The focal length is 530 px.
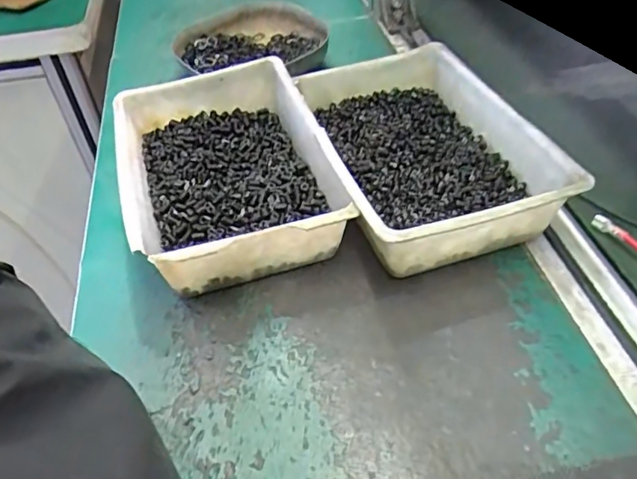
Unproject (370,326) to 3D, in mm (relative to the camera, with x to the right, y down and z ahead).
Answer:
(32, 53, 320)

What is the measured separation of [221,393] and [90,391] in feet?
0.261

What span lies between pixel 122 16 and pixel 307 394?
61.2 cm

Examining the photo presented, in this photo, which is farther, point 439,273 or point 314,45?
point 314,45

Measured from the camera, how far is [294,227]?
0.312 metres

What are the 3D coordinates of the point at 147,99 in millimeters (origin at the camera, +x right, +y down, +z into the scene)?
(-142, -116, 439)

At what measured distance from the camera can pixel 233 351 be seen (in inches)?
12.33

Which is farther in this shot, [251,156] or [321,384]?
[251,156]

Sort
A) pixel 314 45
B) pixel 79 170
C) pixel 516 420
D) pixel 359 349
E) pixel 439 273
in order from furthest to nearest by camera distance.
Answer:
1. pixel 79 170
2. pixel 314 45
3. pixel 439 273
4. pixel 359 349
5. pixel 516 420

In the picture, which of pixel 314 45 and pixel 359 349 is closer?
pixel 359 349

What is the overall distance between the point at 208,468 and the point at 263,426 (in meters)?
0.034

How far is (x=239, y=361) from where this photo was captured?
0.308 metres

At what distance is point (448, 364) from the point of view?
0.977ft

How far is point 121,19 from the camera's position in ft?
2.293

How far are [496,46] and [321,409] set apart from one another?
447 mm

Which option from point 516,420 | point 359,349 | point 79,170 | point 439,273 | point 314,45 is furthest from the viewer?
point 79,170

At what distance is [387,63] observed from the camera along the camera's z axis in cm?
42.1

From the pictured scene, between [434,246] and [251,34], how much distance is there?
36.6 cm

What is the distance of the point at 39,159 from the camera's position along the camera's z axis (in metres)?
0.738

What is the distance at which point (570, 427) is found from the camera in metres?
0.268

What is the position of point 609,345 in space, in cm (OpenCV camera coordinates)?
(16.3, 5.9, 29.6)

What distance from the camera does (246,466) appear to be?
26.7cm

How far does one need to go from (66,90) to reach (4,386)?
1.879 ft
